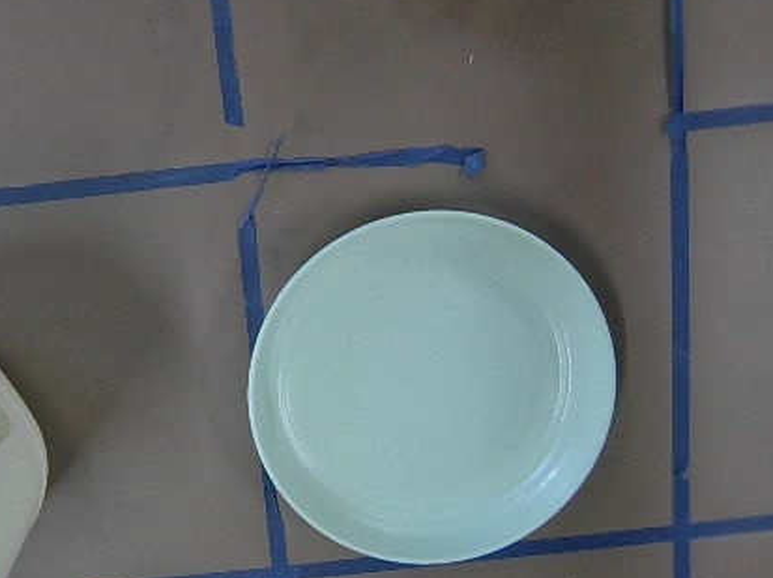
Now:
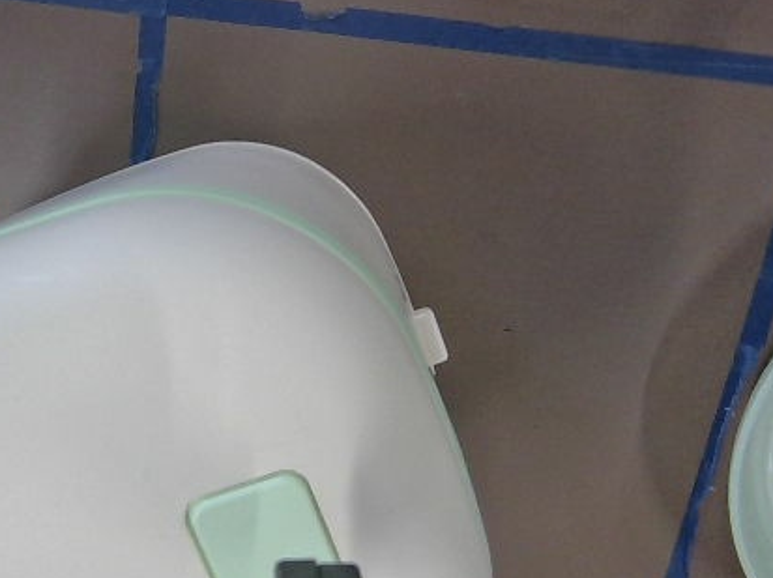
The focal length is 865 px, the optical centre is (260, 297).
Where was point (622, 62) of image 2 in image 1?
[108, 191]
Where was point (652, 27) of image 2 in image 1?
[118, 165]
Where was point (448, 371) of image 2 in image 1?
[70, 420]
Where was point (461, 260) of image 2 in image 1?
[51, 341]
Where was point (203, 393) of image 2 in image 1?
out of view
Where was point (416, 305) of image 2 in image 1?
[32, 379]
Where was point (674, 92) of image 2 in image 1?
[147, 202]
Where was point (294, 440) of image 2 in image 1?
out of view
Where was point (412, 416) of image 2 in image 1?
out of view
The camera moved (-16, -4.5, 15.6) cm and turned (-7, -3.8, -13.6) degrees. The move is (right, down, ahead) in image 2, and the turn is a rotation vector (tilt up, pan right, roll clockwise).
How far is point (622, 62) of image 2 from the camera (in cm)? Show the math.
In image 1: (108, 191)
Lens distortion: small
Without the rotation = (108, 191) rotated by (7, 3.8, 13.6) degrees = (205, 57)
Disparity in x = 205 - 622 = -417 px
Pixels from centre = 205 - 260 = -55 px
Depth = (focal length · move right - pixels from centre · move ahead) / disparity = (865 · (-16) - (-55) · 15.6) / (-417) = (-13840 - (-858)) / (-417) = -12982 / (-417) = 31.1 cm
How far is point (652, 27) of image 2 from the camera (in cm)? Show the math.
In image 1: (118, 165)
Lens distortion: small
Without the rotation = (118, 165) rotated by (7, 3.8, 13.6) degrees = (221, 33)
Disparity in x = 221 - 652 = -431 px
Pixels from centre = 221 - 260 = -39 px
Depth = (focal length · move right - pixels from centre · move ahead) / disparity = (865 · (-16) - (-39) · 15.6) / (-431) = (-13840 - (-608.4)) / (-431) = -13231.6 / (-431) = 30.7 cm
